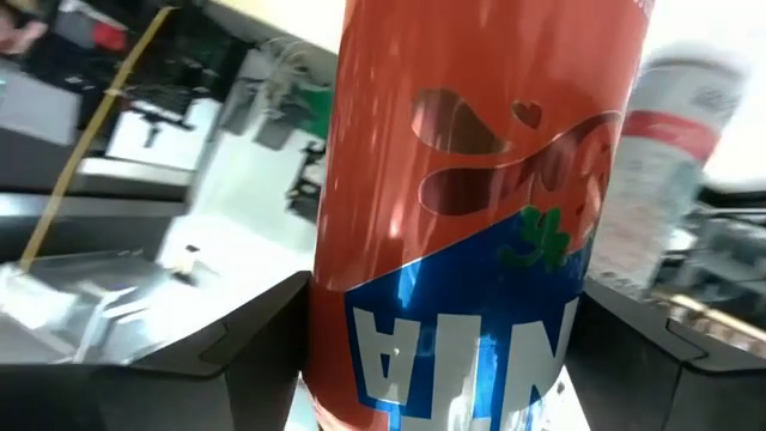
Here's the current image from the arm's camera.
To aim straight at the white can seen at [687, 91], how far up or down in the gripper's own frame should the gripper travel?
[A] 5.0 centimetres up [B] 5.0 centimetres down
Answer:
A
In the wrist cam, what up/down offset separates the end effector's pointing axis from the red can seen at [482, 89]?
[A] 5.4 centimetres up [B] 5.4 centimetres down
Answer:
A
Need the left-right offset of the red can seen at [482, 89] wrt the fingertips.
Answer:
0.6 centimetres right
Where does the white can seen at [687, 91] sit laterally compared with the fingertips?
[A] 15.6 centimetres left [B] 15.6 centimetres right
Answer:
B
